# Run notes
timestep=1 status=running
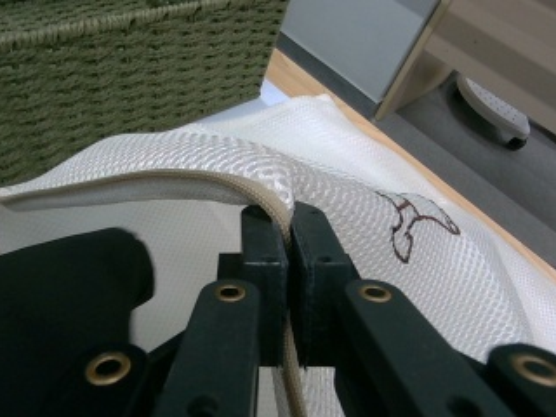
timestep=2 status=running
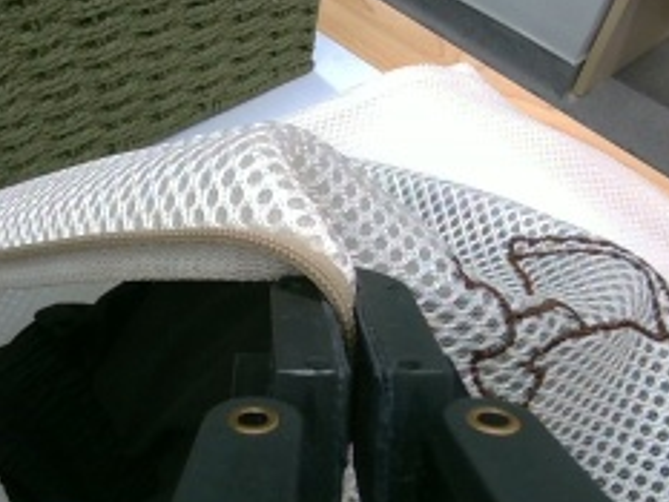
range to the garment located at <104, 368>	19.8 cm.
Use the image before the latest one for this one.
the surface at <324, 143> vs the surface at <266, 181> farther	The surface at <324, 143>.
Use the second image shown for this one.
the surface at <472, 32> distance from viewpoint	153.0 cm.
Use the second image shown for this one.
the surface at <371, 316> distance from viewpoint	9.1 cm.
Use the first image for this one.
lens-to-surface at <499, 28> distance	118.7 cm.
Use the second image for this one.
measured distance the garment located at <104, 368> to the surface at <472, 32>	149.6 cm.
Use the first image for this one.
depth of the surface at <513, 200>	148.2 cm.
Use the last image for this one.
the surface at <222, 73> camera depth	33.9 cm.
